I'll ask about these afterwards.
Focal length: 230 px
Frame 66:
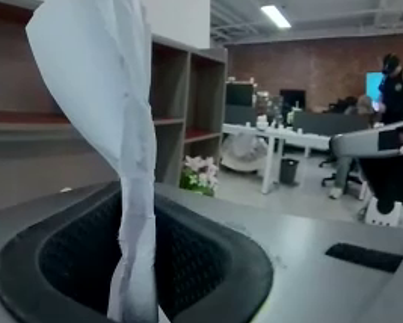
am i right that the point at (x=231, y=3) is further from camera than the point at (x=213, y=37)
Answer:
Nope.
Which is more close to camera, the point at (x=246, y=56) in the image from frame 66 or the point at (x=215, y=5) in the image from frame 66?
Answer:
point at (x=215, y=5) in the image from frame 66
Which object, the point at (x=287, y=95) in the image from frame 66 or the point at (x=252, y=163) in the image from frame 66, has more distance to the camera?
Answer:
point at (x=287, y=95) in the image from frame 66
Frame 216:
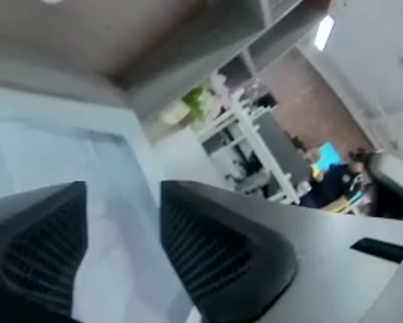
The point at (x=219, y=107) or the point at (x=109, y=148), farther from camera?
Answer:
point at (x=219, y=107)
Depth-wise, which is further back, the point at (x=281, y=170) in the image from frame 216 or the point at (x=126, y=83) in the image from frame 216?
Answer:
point at (x=281, y=170) in the image from frame 216
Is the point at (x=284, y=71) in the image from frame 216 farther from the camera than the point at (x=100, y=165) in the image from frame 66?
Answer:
Yep.
